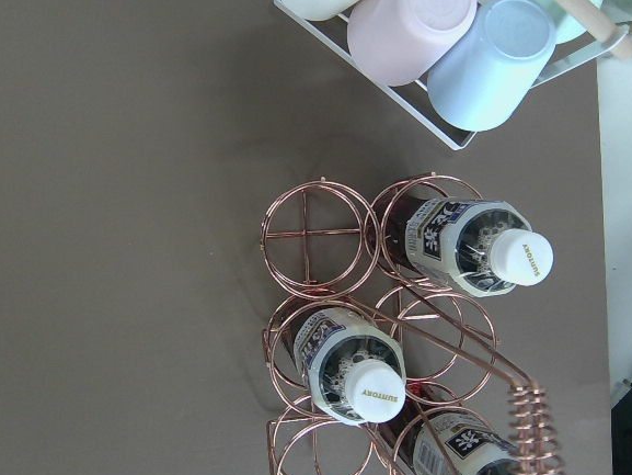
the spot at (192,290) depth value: 473 millimeters
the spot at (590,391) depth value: 528 millimeters
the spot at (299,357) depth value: 352 millimeters
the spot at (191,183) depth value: 469 millimeters
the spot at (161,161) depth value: 465 millimeters
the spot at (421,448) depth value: 384 millimeters
